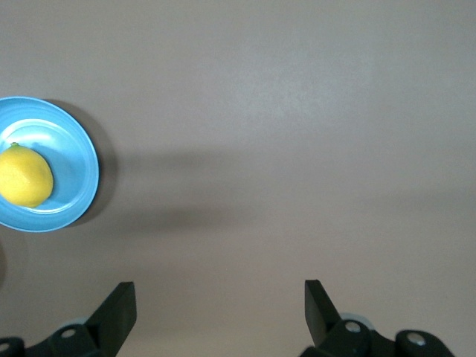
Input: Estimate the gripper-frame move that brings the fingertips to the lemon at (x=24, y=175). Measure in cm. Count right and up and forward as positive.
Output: (-27.3, +4.0, +22.4)
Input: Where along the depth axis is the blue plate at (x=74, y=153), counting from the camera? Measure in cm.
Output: 42.5
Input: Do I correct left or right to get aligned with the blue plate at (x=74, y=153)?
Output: left
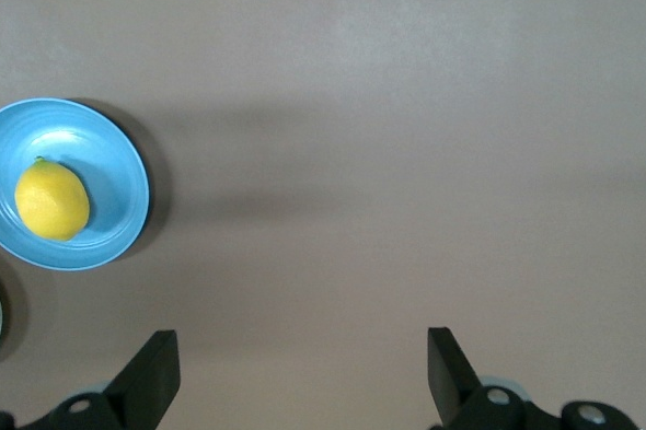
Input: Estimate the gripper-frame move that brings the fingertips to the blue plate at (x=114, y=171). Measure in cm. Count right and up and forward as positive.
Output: (-23.4, +3.3, +32.4)
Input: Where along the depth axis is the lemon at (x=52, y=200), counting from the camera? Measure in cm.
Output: 43.2
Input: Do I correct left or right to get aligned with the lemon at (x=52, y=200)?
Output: left
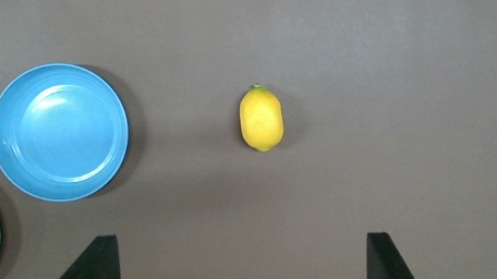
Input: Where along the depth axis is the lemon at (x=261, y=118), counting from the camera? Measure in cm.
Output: 56.3
